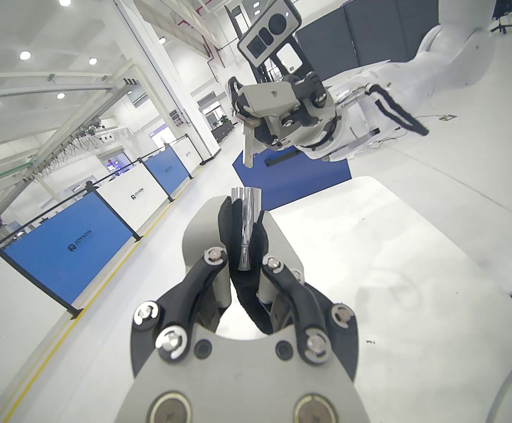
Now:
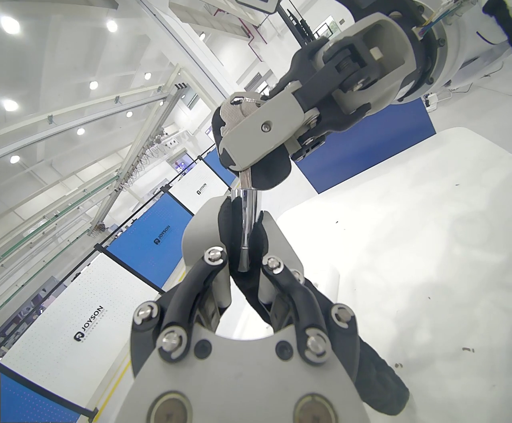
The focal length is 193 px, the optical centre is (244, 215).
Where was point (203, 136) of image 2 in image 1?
[146, 138]
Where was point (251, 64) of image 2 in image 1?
[207, 82]
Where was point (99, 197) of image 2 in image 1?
[2, 185]
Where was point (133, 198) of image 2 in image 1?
[45, 192]
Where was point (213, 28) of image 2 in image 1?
[175, 36]
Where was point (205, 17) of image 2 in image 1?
[169, 23]
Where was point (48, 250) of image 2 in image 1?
out of view
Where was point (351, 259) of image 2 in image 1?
hidden
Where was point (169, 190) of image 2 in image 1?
[97, 189]
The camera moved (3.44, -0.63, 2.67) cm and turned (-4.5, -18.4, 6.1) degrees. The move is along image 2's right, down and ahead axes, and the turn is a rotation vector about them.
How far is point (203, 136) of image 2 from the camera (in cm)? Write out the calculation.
Same point in image 1: (146, 138)
Lens distortion: small
Without the rotation = (146, 138) rotated by (4.5, 18.4, -6.1) degrees = (206, 136)
Parallax in x = 206 - 203 = 3 px, too small to triangulate
Estimated depth ≈ 683.3 cm
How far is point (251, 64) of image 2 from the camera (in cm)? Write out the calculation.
Same point in image 1: (207, 82)
Lens distortion: small
Without the rotation = (207, 82) rotated by (4.5, 18.4, -6.1) degrees = (254, 63)
Parallax in x = 254 - 251 = 3 px, too small to triangulate
Estimated depth ≈ 639.1 cm
